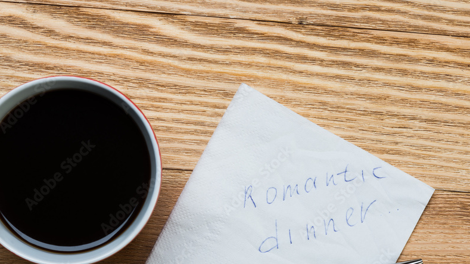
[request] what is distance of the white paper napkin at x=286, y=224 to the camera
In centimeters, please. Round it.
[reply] 29cm
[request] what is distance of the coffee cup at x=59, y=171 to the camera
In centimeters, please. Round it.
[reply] 25cm
